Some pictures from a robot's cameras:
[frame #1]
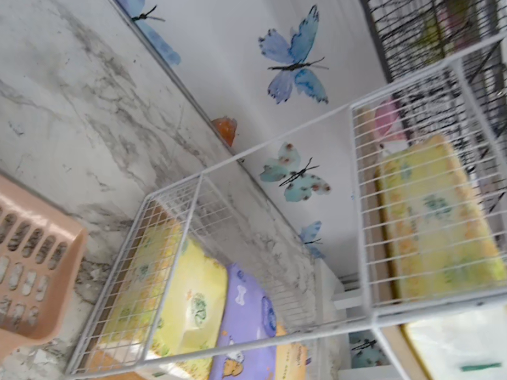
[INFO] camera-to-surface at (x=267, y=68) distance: 22.3 inches.
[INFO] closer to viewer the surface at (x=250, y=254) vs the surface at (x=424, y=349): The surface at (x=424, y=349).
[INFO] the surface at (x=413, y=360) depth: 7.8 inches.
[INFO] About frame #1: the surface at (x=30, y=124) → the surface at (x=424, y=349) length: 13.1 inches.
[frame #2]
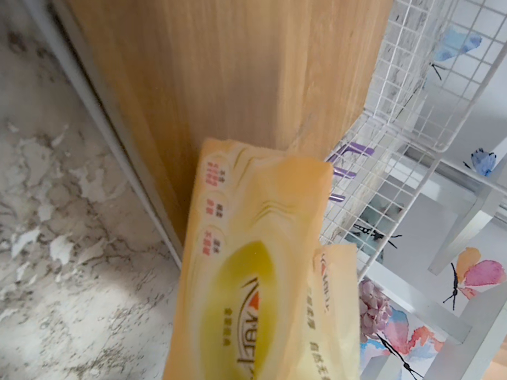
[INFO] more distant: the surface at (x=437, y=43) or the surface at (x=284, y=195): The surface at (x=437, y=43).
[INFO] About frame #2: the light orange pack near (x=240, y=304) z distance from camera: 4.1 inches.
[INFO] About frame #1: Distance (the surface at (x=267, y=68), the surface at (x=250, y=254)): 10.4 inches.
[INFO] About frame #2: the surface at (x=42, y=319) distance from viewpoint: 5.2 inches.
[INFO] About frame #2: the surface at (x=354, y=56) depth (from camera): 8.7 inches.
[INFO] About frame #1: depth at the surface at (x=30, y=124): 12.4 inches.
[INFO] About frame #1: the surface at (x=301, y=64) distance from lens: 22.1 inches.
